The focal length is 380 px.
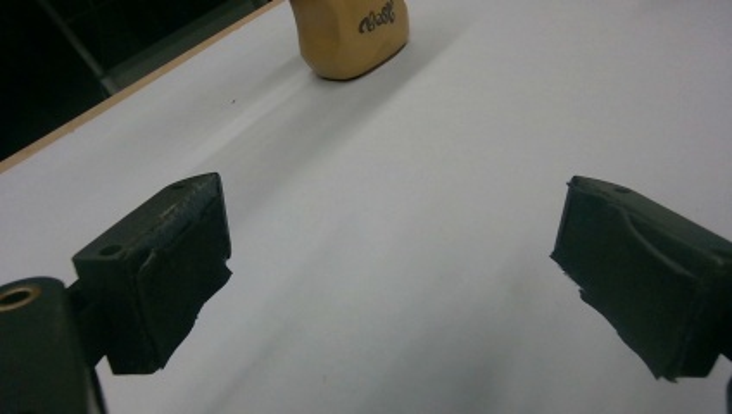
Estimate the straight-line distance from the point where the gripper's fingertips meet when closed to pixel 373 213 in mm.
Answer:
66

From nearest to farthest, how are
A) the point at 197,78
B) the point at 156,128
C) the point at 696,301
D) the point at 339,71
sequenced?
the point at 696,301 → the point at 339,71 → the point at 156,128 → the point at 197,78

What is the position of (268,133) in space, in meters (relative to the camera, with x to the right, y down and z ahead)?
(-0.066, -0.050, 0.253)

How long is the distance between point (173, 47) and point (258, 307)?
5.883 ft

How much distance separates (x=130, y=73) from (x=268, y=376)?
5.697 ft

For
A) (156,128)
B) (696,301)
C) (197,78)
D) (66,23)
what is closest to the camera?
(696,301)

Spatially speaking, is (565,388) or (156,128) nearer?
(565,388)

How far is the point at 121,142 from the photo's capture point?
1.002ft

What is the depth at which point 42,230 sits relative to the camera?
24.3 cm

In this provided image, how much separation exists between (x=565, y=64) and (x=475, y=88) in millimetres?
53

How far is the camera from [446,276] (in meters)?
0.14

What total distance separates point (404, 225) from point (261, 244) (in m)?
0.07

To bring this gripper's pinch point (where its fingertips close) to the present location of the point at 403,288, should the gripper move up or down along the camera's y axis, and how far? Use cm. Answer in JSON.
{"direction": "down", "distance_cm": 3.0}

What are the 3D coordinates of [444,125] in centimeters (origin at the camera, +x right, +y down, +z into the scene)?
(4.4, -4.6, 20.9)

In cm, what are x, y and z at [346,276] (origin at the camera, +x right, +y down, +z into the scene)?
(-0.8, 2.9, 15.7)

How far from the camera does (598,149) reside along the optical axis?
0.554 feet

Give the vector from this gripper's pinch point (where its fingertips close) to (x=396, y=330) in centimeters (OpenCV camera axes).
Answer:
(0.1, 4.2, 2.4)

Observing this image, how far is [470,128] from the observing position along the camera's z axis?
0.663 feet

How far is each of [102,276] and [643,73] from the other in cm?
24.8

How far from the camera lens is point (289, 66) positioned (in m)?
0.32

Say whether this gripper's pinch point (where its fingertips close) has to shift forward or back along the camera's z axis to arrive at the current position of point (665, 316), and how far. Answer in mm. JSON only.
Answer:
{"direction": "back", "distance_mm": 44}

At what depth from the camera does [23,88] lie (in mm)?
1296

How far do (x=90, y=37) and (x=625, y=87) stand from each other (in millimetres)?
1731

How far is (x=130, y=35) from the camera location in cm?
149.1

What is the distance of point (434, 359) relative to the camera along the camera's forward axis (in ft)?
0.41

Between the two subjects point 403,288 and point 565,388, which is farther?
point 403,288

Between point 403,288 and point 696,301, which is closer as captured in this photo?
point 696,301
